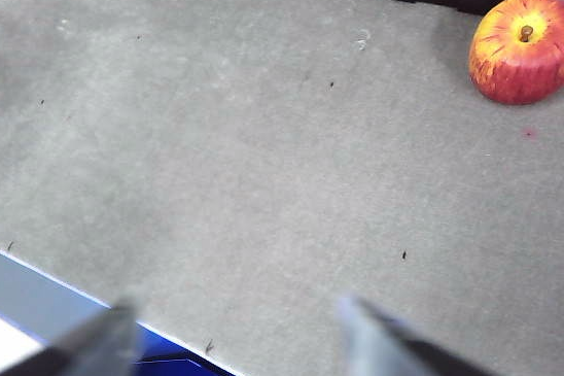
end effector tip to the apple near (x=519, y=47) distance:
12 inches
